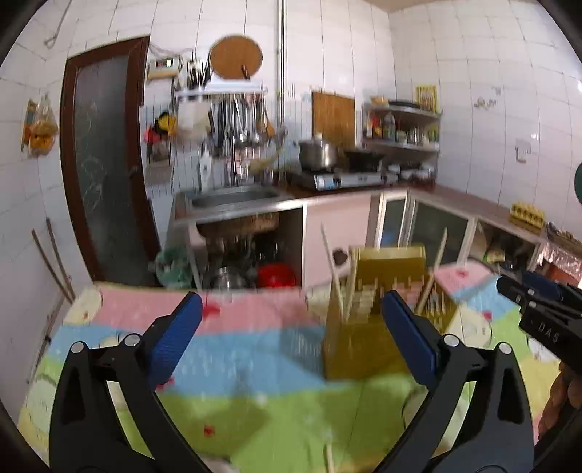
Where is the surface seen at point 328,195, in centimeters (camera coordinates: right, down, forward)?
(20.2, -19.5, 117.9)

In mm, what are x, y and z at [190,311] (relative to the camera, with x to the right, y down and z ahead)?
(-47, 37, 93)

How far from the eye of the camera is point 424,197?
138.8 centimetres

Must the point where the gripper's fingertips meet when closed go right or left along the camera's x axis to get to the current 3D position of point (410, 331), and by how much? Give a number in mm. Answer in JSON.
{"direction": "right", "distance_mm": 50}

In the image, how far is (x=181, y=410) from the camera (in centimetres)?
19.3

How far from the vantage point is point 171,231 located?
139.5cm

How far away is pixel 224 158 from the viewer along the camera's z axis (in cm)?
135.4

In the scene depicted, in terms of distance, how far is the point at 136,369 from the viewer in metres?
0.048

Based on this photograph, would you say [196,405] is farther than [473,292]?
No

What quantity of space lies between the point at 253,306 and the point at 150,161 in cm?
109.8

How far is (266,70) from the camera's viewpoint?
4.197 ft

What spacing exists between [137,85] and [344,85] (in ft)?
5.244

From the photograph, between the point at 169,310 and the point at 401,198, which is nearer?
the point at 169,310

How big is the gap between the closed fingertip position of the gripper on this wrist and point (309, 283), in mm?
1260

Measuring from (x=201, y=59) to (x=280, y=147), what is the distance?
852 millimetres

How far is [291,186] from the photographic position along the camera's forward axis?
1.402 m

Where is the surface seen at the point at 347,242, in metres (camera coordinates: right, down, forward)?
(0.376, 0.072, 1.450)

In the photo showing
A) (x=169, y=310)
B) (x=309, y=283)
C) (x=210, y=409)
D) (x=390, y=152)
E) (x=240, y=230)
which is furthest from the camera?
(x=390, y=152)

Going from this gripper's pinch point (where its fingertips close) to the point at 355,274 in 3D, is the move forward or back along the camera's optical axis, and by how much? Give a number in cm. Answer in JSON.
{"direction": "forward", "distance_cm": 12.7}

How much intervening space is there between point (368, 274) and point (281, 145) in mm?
1412

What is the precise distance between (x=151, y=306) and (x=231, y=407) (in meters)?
0.263

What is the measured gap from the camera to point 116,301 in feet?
1.171

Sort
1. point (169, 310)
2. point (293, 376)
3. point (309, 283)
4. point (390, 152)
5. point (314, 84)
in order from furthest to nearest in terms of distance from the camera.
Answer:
point (390, 152)
point (314, 84)
point (309, 283)
point (169, 310)
point (293, 376)

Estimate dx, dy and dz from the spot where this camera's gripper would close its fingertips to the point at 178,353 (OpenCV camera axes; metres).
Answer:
(-0.047, 0.016, -0.054)

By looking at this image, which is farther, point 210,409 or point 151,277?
point 151,277

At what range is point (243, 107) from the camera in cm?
127.7

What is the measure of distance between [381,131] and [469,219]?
1.124 meters
